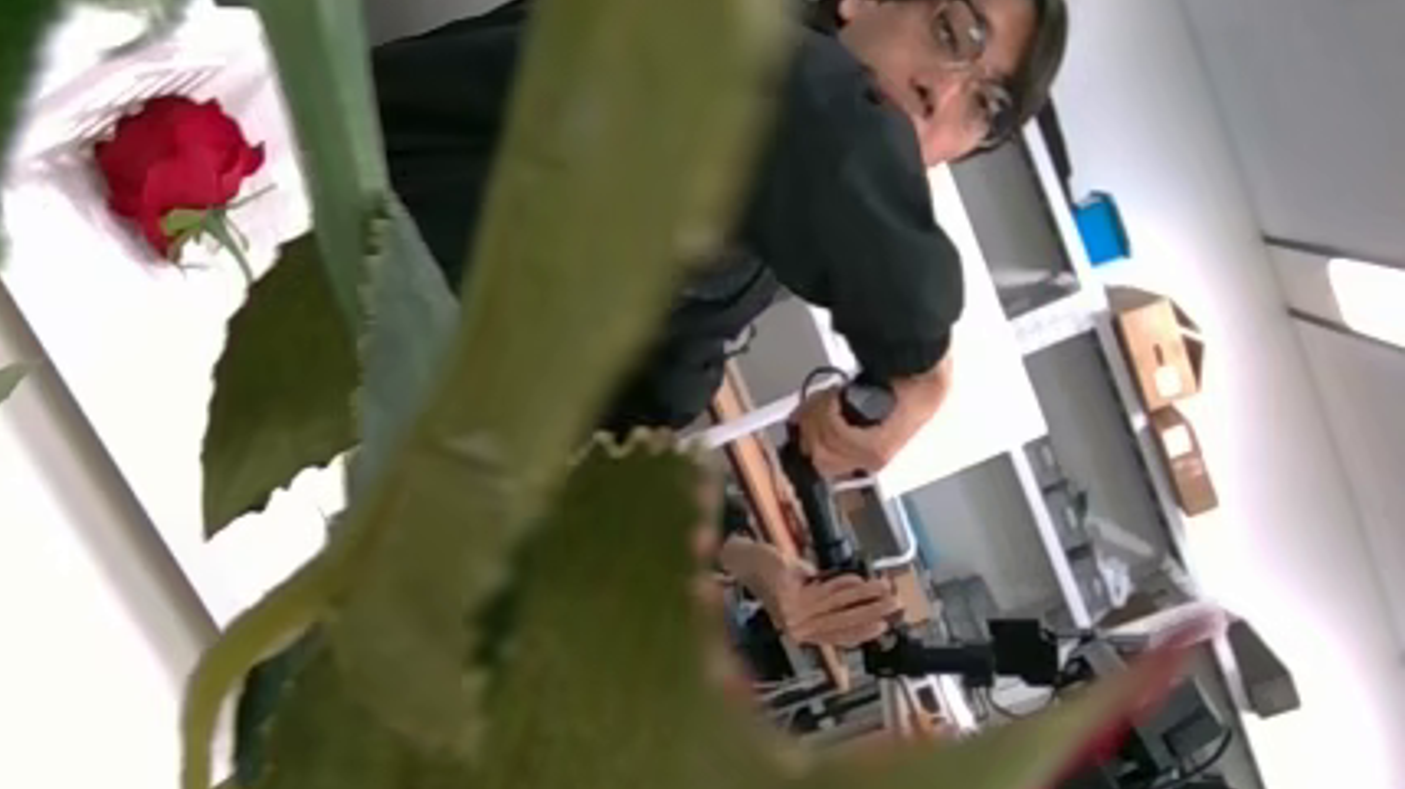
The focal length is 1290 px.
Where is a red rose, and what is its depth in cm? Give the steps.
Location: (152, 165)
Opposite edges: (123, 217), (225, 115)
Apparent size = √((225 - 123)² + (217 - 115)²) = 144 px
Actual size ≈ 8.0 cm
Distance from the camera = focal length × actual size / apparent size = 1290 × 8.0 / 144 = 71.7 cm
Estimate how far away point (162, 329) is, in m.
0.720
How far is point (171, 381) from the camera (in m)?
0.707
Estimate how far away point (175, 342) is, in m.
0.725
